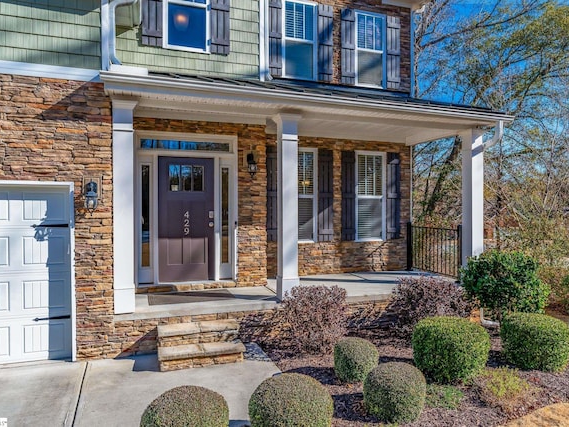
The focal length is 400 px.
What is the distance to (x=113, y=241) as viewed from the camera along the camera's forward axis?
4.96 meters

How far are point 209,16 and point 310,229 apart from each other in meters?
4.05

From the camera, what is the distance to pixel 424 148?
15.2 meters

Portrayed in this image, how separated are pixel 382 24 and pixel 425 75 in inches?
316

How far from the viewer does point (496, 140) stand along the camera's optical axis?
6.15 metres

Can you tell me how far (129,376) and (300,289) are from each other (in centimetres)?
221

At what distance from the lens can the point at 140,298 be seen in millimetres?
5834

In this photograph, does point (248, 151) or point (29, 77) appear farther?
point (248, 151)

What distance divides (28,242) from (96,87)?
203cm

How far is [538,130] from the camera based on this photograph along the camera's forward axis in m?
11.8

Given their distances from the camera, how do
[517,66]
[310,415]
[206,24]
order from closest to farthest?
[310,415] < [206,24] < [517,66]

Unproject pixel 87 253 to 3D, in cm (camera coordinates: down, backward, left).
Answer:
(48, -489, 237)

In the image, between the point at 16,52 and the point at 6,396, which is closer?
the point at 6,396

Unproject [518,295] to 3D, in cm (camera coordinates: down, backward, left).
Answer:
(111, -527, -316)

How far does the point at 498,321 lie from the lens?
5.90m

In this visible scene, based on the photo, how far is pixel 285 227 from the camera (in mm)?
5659

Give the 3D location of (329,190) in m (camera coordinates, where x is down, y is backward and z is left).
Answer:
(-0.45, -7.80, -0.89)

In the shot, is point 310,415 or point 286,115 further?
point 286,115

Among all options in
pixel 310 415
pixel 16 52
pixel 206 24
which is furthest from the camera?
pixel 206 24

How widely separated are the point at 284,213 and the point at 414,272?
3708mm

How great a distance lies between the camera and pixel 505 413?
3456 millimetres

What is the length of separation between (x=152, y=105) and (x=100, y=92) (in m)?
0.65

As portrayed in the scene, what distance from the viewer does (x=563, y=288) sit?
7209 mm
